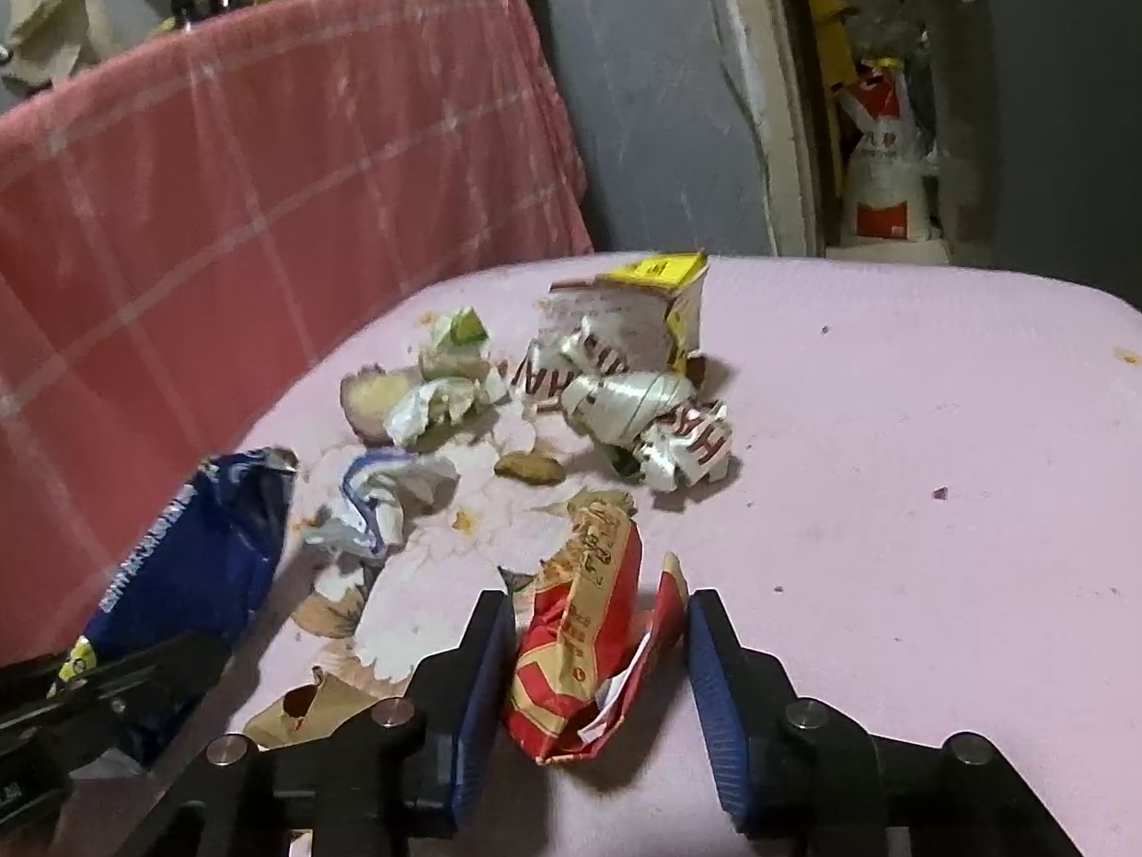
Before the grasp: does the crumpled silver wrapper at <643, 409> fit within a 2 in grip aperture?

yes

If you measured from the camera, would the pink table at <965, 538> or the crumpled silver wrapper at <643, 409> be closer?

The pink table, it seems.

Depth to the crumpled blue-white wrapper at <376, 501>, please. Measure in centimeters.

Approximately 17 cm.

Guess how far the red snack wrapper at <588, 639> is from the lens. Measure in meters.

I'd estimate 0.10 m.

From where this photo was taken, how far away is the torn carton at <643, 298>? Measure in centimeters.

The camera is 18 cm from the torn carton at <643, 298>.

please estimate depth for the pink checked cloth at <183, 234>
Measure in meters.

Somewhere near 0.24 m.

